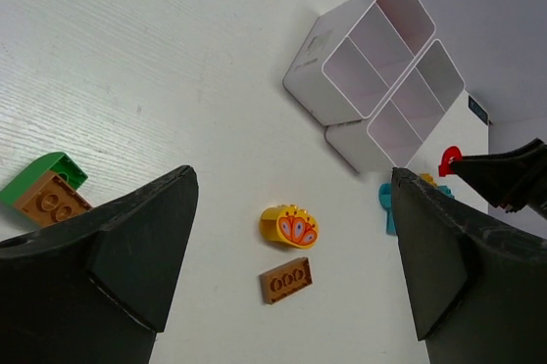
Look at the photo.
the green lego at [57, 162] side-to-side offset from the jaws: Left by 17.8 cm
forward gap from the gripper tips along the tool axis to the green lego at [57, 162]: 7.7 cm
